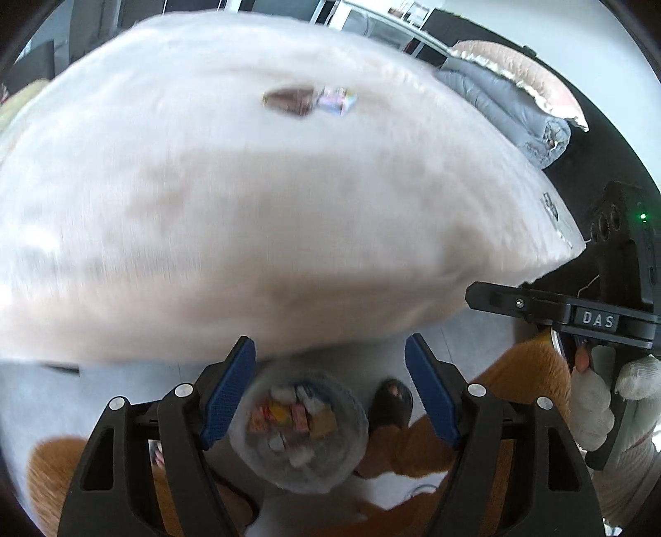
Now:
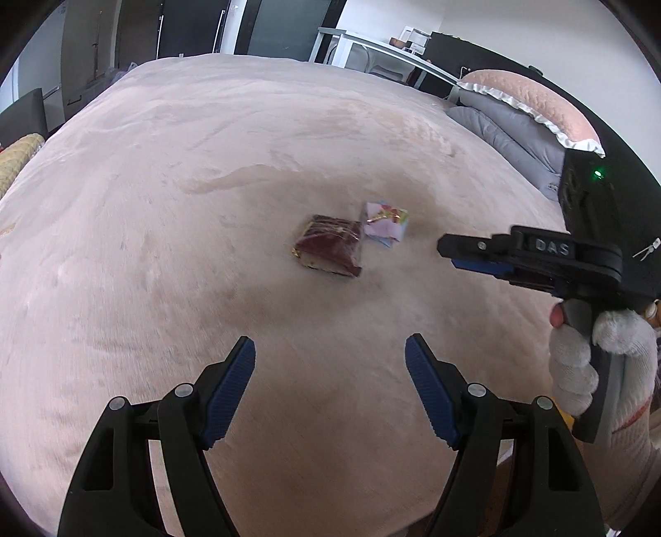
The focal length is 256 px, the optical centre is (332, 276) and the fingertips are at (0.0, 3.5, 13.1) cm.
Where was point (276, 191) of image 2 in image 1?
[259, 75]
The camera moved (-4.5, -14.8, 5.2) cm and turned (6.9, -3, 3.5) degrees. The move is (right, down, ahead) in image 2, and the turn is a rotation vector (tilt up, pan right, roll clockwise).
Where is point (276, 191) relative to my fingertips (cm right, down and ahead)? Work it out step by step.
In image 1: (259, 75)
Lens distortion: too large to triangulate
Depth ≈ 25.2 cm
Right of the camera ≈ -5.8 cm
Down from the camera ≈ -8.9 cm
From the fingertips = (right, down, depth) - fingertips = (-5.8, -8.9, 25.2) - (0.0, 3.5, 13.1) = (-5.8, -12.4, 12.1) cm
Would closing now pinch that exact spot? no
